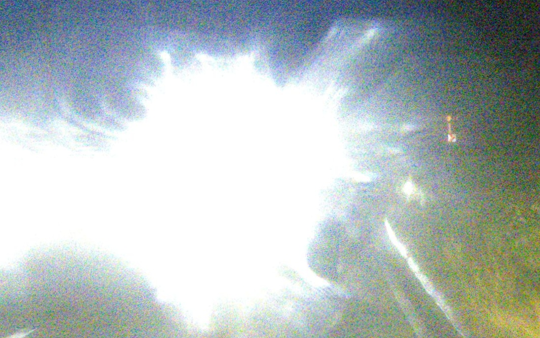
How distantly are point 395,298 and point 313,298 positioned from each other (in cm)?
89

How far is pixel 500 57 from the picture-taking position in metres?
39.7

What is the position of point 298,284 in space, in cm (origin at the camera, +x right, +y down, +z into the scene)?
(34, 135, 2013)

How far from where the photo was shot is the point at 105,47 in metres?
34.0

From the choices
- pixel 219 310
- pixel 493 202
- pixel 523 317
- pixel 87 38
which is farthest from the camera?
pixel 87 38

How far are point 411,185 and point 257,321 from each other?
27992 millimetres

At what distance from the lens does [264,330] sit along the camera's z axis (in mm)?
15178

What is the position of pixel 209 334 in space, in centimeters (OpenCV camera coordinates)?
(-53, 143, 1493)

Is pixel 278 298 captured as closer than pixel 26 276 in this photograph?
Yes

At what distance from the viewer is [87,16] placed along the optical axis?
3395 cm

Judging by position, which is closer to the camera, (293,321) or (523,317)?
(523,317)

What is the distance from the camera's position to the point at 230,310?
17.1 m

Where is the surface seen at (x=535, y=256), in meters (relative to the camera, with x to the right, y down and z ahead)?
(3.12, 1.02, 20.01)

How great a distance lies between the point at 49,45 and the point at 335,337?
2029cm

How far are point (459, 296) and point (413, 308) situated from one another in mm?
718

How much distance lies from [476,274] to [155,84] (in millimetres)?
43528

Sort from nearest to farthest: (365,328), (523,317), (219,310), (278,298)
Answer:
(523,317) → (365,328) → (219,310) → (278,298)

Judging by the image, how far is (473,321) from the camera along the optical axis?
1517cm

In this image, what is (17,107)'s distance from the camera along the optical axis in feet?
111

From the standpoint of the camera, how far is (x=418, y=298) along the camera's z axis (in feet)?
61.9

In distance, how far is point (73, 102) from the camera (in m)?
33.9

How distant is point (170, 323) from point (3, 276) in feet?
60.6

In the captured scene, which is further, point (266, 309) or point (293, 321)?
point (266, 309)
